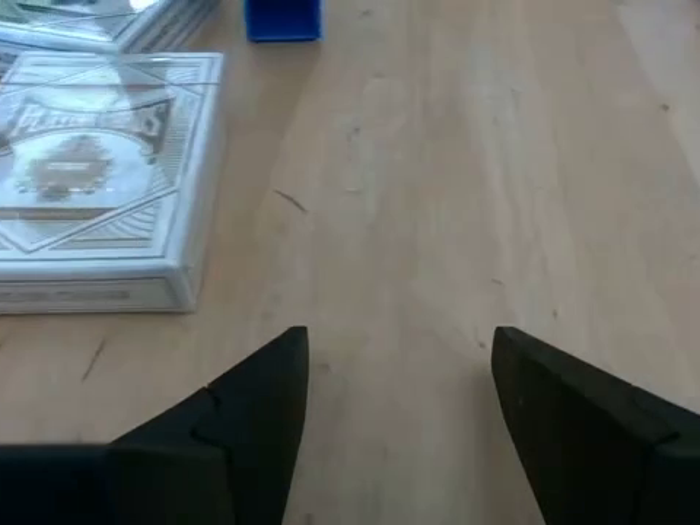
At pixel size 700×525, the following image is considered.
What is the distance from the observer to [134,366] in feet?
0.372

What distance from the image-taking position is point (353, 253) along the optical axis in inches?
5.23

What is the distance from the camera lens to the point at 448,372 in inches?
4.44

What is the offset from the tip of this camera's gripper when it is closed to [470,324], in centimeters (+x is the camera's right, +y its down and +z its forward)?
(1.9, -0.3, 1.1)

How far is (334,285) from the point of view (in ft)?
0.416

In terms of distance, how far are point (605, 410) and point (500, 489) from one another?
43 millimetres

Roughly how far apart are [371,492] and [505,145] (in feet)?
0.382

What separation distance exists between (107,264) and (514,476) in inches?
3.97

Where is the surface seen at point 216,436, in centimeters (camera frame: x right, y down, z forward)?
(-1.7, 2.2, 5.9)

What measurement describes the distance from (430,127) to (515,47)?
6.4cm

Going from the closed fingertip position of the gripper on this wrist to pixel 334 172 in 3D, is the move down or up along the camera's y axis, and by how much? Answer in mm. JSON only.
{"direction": "up", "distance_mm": 48}

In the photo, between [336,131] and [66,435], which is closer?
[66,435]

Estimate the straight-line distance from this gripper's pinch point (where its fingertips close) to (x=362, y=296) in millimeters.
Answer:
20

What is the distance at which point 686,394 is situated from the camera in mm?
109

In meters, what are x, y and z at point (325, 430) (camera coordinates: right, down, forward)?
(-0.005, 0.038, 0.105)

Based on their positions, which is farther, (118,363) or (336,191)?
(336,191)

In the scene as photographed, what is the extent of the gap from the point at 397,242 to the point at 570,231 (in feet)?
0.169

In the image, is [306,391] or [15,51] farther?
[15,51]

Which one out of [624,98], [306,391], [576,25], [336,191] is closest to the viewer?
[306,391]

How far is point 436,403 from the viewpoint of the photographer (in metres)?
0.108

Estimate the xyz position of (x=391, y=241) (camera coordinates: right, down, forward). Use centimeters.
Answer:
(1.2, -0.6, 13.5)

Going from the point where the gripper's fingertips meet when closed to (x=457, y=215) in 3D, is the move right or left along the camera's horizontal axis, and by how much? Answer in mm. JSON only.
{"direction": "right", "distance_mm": 21}

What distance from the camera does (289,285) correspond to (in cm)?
12.7

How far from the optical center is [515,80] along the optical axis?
17.8cm

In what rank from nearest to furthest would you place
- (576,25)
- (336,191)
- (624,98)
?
(336,191) < (624,98) < (576,25)

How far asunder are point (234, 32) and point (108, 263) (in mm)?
135

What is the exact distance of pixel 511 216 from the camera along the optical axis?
0.460ft
